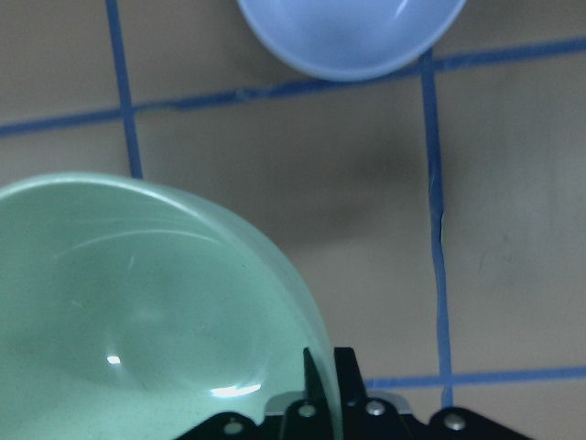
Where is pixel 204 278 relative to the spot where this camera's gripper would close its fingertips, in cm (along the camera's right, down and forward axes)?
(-5.0, -3.4, 1.8)

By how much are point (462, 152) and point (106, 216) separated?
257mm

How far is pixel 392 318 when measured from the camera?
333 millimetres

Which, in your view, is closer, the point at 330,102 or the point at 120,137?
the point at 330,102

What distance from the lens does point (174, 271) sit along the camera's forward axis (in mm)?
179

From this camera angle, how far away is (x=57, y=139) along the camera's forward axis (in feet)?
1.147

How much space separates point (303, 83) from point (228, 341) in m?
0.212

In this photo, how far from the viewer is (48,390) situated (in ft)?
0.563

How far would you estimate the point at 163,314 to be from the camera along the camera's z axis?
18.2 centimetres

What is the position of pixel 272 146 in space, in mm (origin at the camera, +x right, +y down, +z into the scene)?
(-18, -58, 326)

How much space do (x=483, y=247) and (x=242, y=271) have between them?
22.3 centimetres

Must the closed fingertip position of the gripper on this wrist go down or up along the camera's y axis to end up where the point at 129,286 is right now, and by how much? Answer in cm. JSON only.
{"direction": "up", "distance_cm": 3.0}

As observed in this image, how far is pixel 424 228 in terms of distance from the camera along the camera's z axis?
0.325m

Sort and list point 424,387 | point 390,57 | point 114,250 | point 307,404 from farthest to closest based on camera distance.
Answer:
point 424,387 → point 390,57 → point 114,250 → point 307,404

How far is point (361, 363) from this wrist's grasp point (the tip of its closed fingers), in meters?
0.191

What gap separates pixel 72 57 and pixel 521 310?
406 millimetres

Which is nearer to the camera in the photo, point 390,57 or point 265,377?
point 265,377

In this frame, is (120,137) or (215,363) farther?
(120,137)

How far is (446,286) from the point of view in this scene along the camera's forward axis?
1.075 ft

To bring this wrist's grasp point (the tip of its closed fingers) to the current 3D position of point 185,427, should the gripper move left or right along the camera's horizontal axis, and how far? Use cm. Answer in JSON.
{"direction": "left", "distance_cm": 5.8}

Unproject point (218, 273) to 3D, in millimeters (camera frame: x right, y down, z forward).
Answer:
(-32, 21, 176)

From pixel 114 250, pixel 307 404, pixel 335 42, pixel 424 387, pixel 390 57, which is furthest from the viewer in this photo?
pixel 424 387

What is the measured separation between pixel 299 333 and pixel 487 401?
244 mm

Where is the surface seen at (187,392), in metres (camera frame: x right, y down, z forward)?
(-0.046, 0.073, 0.182)

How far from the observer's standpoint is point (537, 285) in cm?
32.1

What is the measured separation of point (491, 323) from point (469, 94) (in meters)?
0.174

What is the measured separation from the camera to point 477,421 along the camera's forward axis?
0.105m
